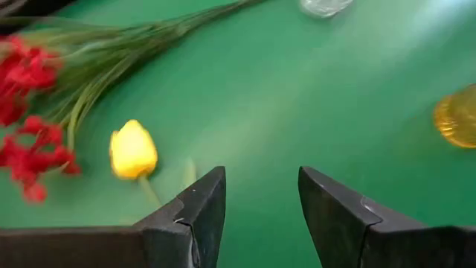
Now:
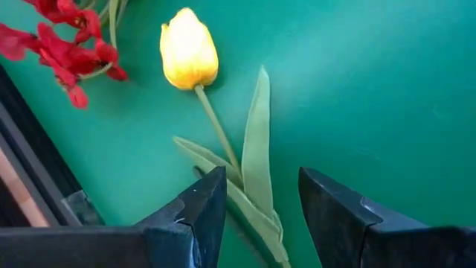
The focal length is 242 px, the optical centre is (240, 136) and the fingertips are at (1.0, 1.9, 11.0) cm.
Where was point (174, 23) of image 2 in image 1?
[123, 129]
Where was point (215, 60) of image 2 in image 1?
[155, 155]
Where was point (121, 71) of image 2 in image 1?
[76, 168]
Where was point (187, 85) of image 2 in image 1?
[132, 174]
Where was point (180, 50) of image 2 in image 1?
[128, 147]
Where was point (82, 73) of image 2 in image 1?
[42, 171]
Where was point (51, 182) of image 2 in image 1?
out of view
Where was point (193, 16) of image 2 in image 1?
[138, 125]
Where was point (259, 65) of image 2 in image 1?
[187, 156]
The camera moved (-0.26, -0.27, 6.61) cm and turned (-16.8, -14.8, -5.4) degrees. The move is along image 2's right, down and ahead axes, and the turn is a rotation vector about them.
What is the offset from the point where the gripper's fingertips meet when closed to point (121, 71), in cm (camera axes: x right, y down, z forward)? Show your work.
Same point in image 1: (76, 168)
Lens distortion: small
With the camera's turn undone = (76, 168) rotated by (16.8, 14.8, 5.4) degrees = (155, 85)
Disparity in x = 155 − 121 = 34 px
Pixels from centre = 155 − 240 = -85 px
Depth = (focal length × move right − pixels from centre × move ahead) ÷ disparity = (242 × (-0.26) − (-85) × 6.61) ÷ 34 = (-62.92 − (-561.85)) ÷ 34 = 498.93 ÷ 34 = 14.7 cm
Right of the camera = (x − centre x) × depth ÷ focal length = (121 − 240) × 14.7 ÷ 242 = -7.2 cm
Down from the camera = (y − centre y) × depth ÷ focal length = (71 − 136) × 14.7 ÷ 242 = -3.9 cm
From the fingertips = (right, down, depth) − fingertips = (-7.2, -3.9, 14.7) − (1.0, 1.9, 11.0) = (-8.2, -5.8, 3.7) cm
Between the fingers? no
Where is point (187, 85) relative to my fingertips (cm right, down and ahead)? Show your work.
Same point in image 1: (132, 174)
Lens distortion: small
With the camera's turn undone = (132, 174) rotated by (16.8, 14.8, 5.4) degrees = (201, 95)
Disparity in x = 201 − 187 = 14 px
Pixels from centre = 201 − 240 = -39 px
Depth = (focal length × move right − pixels from centre × move ahead) ÷ disparity = (242 × (-0.26) − (-39) × 6.61) ÷ 14 = (-62.92 − (-257.79)) ÷ 14 = 194.87 ÷ 14 = 13.9 cm
Right of the camera = (x − centre x) × depth ÷ focal length = (187 − 240) × 13.9 ÷ 242 = -3.0 cm
Down from the camera = (y − centre y) × depth ÷ focal length = (85 − 136) × 13.9 ÷ 242 = -2.9 cm
From the fingertips = (right, down, depth) − fingertips = (-3.0, -2.9, 13.9) − (1.0, 1.9, 11.0) = (-4.0, -4.8, 2.9) cm
Between the fingers? no
